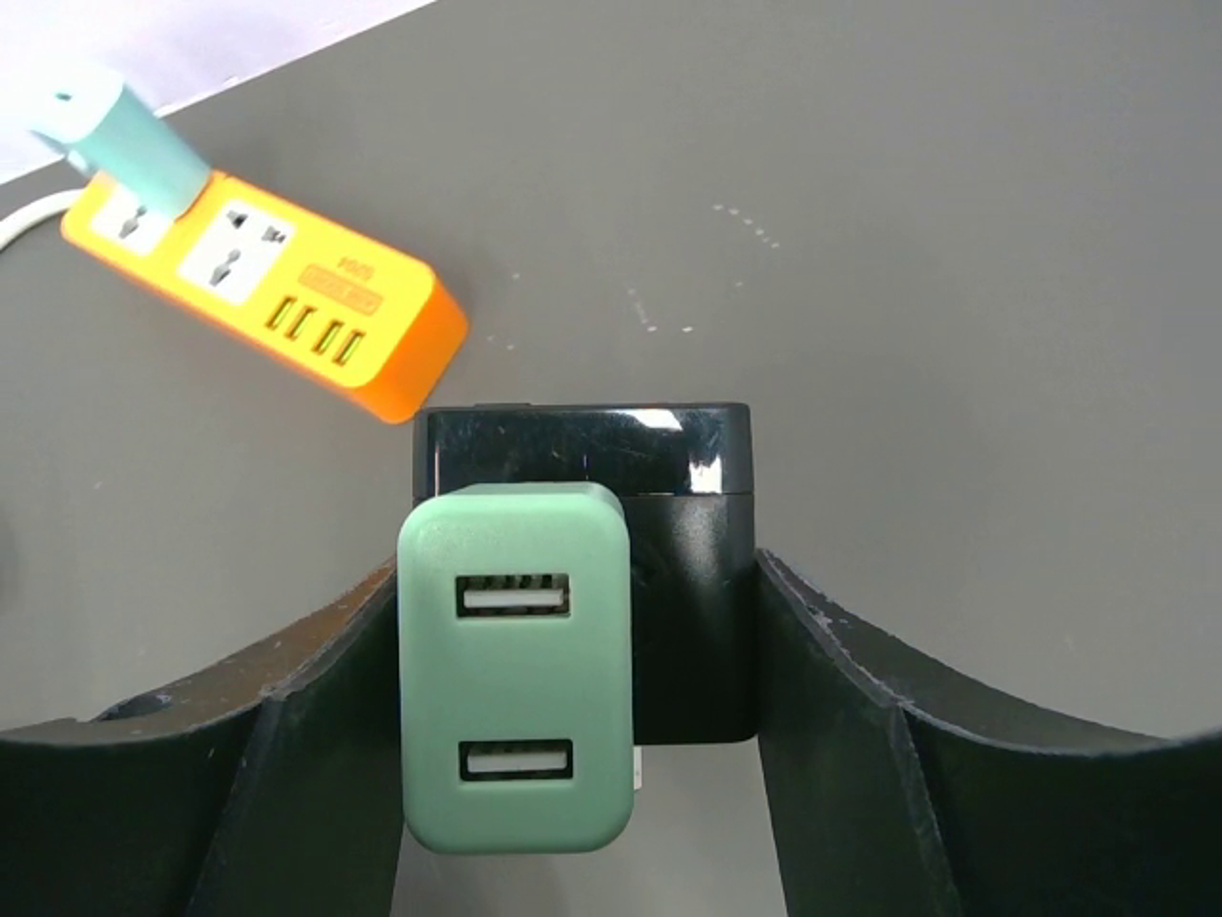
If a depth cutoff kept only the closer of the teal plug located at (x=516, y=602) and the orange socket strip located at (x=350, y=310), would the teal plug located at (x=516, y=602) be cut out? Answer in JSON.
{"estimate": "no"}
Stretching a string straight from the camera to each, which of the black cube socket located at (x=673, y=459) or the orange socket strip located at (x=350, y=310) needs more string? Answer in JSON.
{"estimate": "the orange socket strip"}
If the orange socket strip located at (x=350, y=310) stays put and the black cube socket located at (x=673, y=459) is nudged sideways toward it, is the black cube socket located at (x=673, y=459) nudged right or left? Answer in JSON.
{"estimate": "left"}
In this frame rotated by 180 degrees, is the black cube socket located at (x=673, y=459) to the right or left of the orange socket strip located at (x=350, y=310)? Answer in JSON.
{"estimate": "left"}
